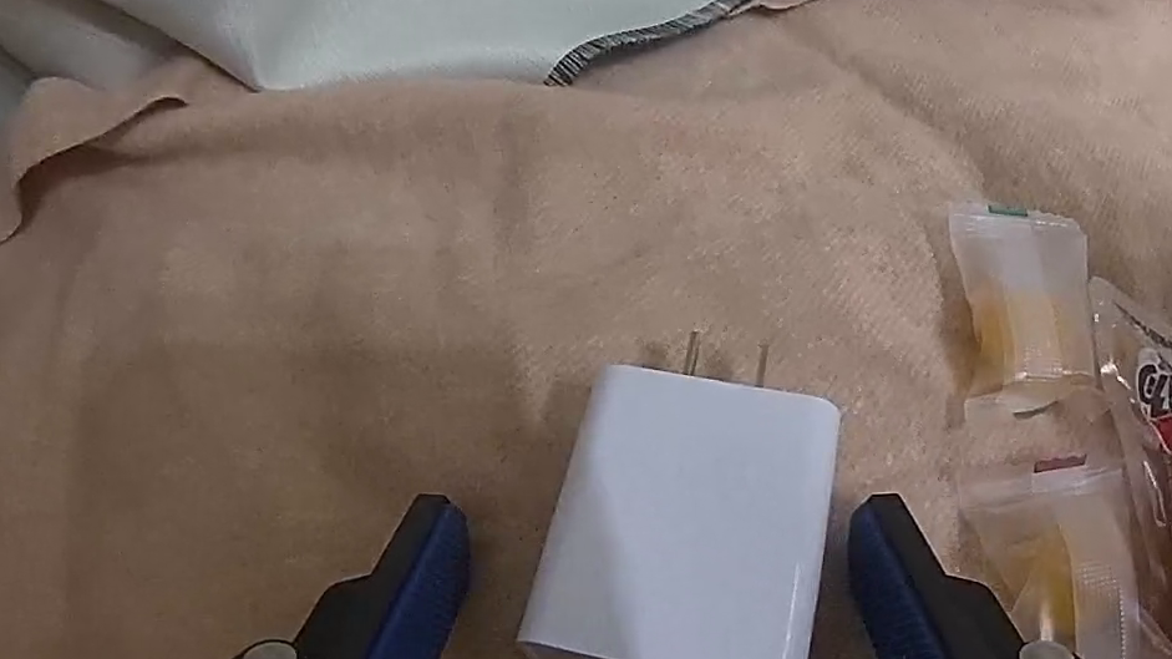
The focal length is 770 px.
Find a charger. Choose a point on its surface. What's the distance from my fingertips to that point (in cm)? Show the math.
Where the fingertips would meet: pixel (655, 503), depth ≈ 13.1 cm
Charger: pixel (680, 568), depth ≈ 9.8 cm
Ahead = object depth − fingertip depth = 9.8 − 13.1 = -3.3 cm
Right of the fingertips ≈ 0.3 cm
Down from the fingertips ≈ 0.0 cm
Total distance = √(ahead² + right² + down²) = √((-3.3)² + 0.3² + 0.0²) = 3.3 cm
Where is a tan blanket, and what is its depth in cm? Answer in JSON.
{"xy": [203, 327], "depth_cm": 14.9}
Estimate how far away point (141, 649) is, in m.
0.105
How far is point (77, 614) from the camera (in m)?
0.107
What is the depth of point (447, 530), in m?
0.107
